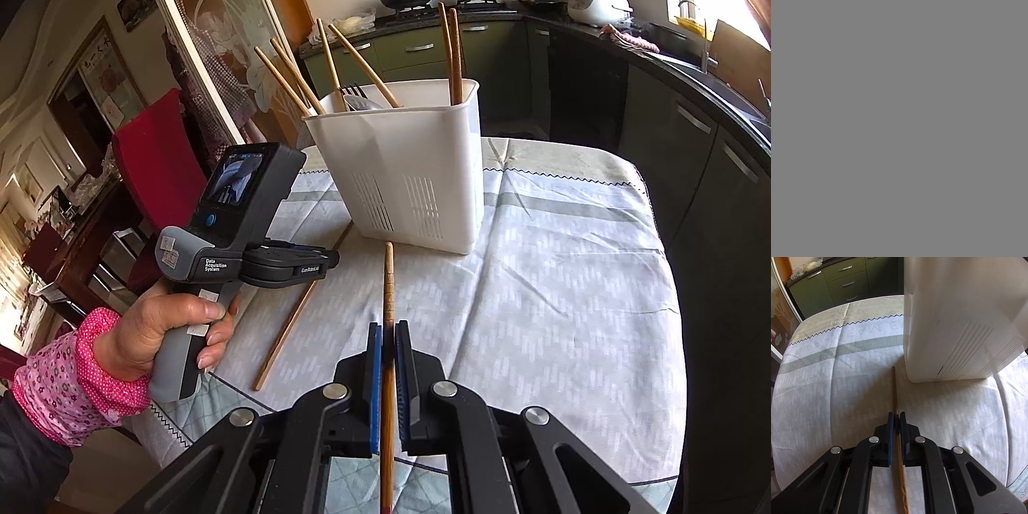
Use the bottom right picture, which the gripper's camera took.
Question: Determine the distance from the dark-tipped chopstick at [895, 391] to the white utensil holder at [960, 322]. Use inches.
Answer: 4.0 in

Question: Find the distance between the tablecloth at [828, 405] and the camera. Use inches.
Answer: 5.1 in

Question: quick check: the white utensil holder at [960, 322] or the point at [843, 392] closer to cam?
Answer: The white utensil holder at [960, 322]

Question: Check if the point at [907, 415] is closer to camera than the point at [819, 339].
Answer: Yes

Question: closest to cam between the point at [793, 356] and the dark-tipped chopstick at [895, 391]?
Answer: The dark-tipped chopstick at [895, 391]

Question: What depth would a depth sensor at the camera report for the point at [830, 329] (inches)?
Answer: 7.2 in

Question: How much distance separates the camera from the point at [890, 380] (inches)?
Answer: 5.7 in

